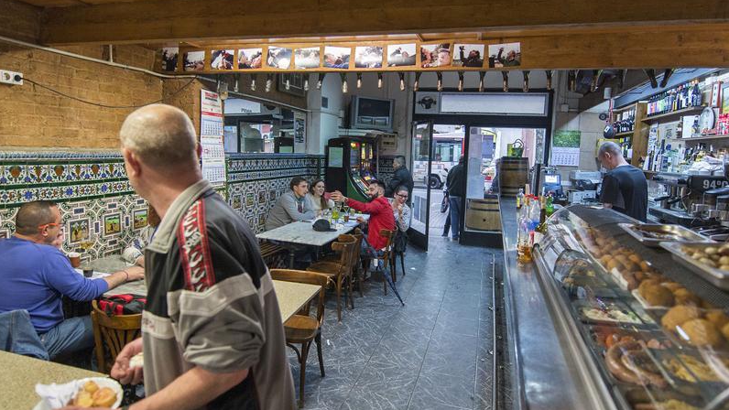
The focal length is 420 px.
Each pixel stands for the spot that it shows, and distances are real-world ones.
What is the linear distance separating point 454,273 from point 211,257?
5.78 metres

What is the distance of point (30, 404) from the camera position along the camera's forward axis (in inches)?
68.1

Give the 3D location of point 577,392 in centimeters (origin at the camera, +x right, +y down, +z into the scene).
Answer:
(85, 74, 175)

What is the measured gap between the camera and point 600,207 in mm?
3472

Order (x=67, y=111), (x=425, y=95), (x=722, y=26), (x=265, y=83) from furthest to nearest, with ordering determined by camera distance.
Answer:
(x=425, y=95) > (x=265, y=83) > (x=67, y=111) > (x=722, y=26)

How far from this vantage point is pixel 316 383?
356 centimetres

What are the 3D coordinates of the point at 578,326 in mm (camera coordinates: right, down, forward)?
(969, 538, 1955)

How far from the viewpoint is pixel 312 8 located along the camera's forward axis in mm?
2873

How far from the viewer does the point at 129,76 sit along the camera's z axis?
175 inches

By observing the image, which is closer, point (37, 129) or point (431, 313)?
point (37, 129)

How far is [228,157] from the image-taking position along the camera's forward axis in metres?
6.01

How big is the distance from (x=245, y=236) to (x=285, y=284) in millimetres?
1899

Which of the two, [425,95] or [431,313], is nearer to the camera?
[431,313]

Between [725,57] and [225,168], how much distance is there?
17.9 feet

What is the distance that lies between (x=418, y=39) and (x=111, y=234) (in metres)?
3.65

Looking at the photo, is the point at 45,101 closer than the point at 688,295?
No

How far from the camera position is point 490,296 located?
5.63 metres

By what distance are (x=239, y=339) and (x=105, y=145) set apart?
387cm

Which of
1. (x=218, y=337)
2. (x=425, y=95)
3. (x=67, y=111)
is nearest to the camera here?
(x=218, y=337)

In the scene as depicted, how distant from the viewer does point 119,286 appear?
322cm

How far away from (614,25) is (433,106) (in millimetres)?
6515

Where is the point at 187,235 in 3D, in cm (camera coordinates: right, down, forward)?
(-50, 8, 122)

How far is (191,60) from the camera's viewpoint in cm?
463
